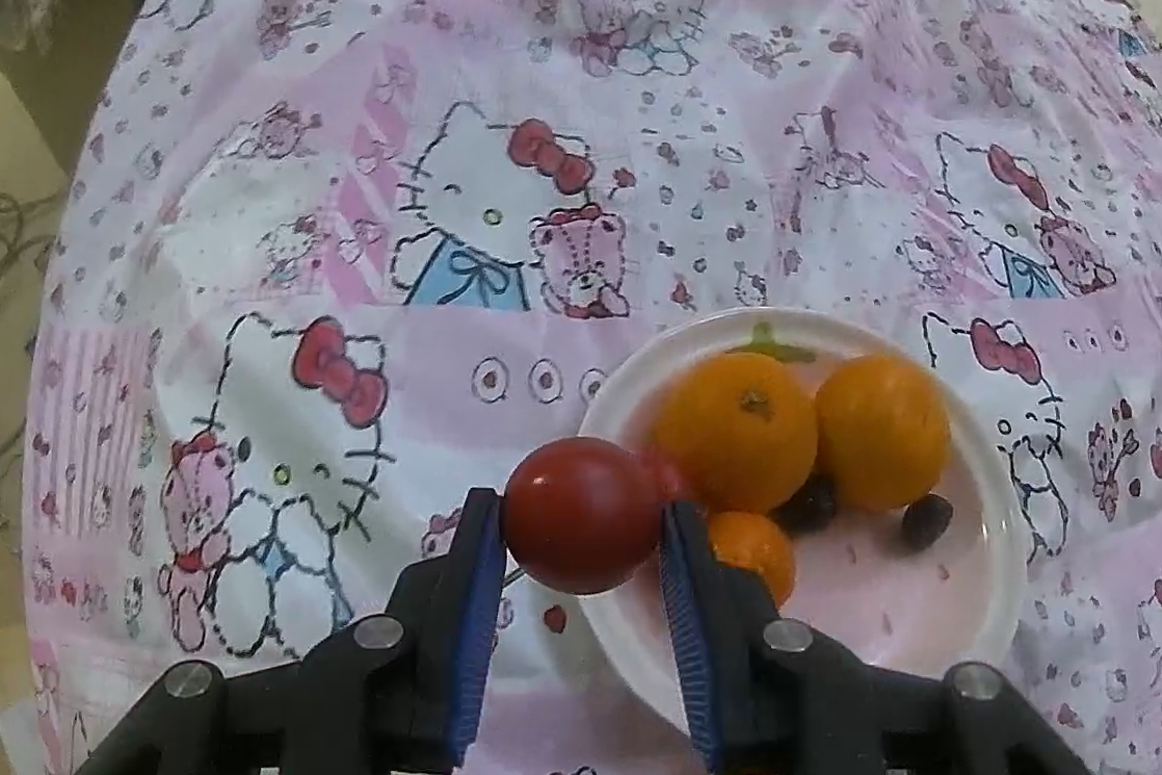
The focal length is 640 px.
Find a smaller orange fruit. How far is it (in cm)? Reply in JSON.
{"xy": [750, 549], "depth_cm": 20.3}
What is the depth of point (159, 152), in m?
0.287
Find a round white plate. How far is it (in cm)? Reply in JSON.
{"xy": [987, 518], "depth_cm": 23.4}
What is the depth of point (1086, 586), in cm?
22.9
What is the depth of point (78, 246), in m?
0.250
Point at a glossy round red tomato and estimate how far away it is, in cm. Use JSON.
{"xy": [582, 515], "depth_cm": 10.9}
